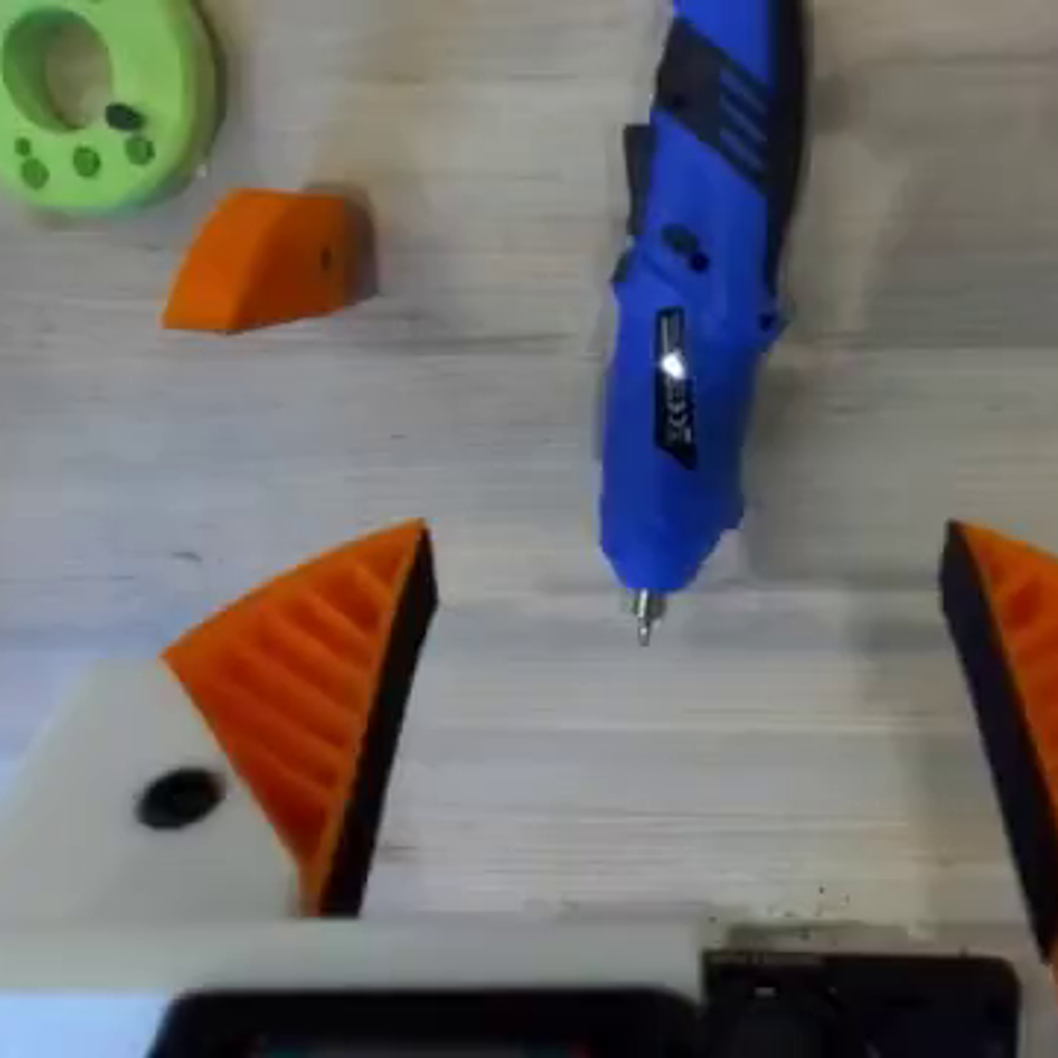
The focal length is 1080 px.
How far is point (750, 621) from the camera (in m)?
0.402
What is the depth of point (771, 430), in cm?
38.2
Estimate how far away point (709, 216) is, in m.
0.327
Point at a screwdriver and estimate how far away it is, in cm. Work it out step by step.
Position in the image: (689, 324)
Opposite edges: (616, 310), (780, 323)
Span in pixels = √((780 - 616)² + (323 - 310)²) = 165 px
Physical span ≈ 5.2 cm
Distance from the camera = focal length × physical span / span in pixels = 1080 × 5.2 / 165 = 34.0 cm
